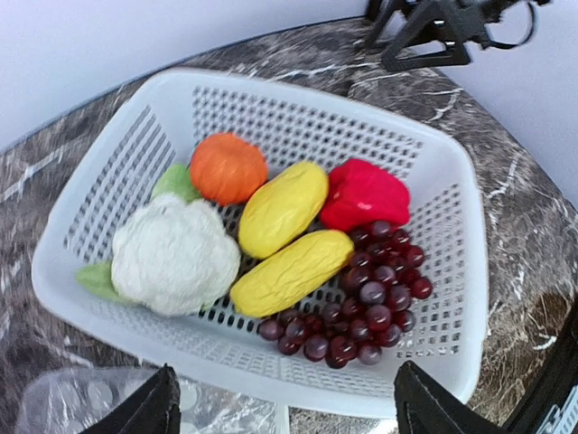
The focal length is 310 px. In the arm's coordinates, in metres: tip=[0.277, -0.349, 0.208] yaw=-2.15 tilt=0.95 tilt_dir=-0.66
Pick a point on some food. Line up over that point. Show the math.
Food: at (280, 212)
Going straight down, the gripper lands at: (272, 382)
Gap right in the picture ≈ 0.009 m
Gap up in the picture ≈ 0.145 m
Picture right, in the arm's axes = (cos(yaw), sin(yaw)) = (cos(-2.15), sin(-2.15)) = (-0.547, -0.837)
Picture up, in the arm's axes = (-sin(yaw), cos(yaw)) = (0.837, -0.547)
Move = gap right × picture right + gap up × picture up = 0.009 × (-0.547, -0.837) + 0.145 × (0.837, -0.547) = (0.116, -0.087) m
Goal = tip + move = (0.277, -0.349) + (0.116, -0.087) = (0.393, -0.436) m
Length of the move = √(0.116² + (-0.087)²) = 0.145 m
Lined up before moving (within 0.02 m)? 0.145 ≥ 0.02, so no
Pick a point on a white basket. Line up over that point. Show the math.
White basket: at (298, 124)
Going straight down, the gripper lands at: (272, 382)
Gap right in the picture ≈ 0.028 m
Gap up in the picture ≈ 0.241 m
Picture right, in the arm's axes = (cos(yaw), sin(yaw)) = (cos(-2.15), sin(-2.15)) = (-0.547, -0.837)
Picture up, in the arm's axes = (-sin(yaw), cos(yaw)) = (0.837, -0.547)
Move = gap right × picture right + gap up × picture up = 0.028 × (-0.547, -0.837) + 0.241 × (0.837, -0.547) = (0.186, -0.155) m
Goal = tip + move = (0.277, -0.349) + (0.186, -0.155) = (0.463, -0.504) m
Length of the move = √(0.186² + (-0.155)²) = 0.242 m
Lined up before moving (within 0.02 m)? 0.242 ≥ 0.02, so no
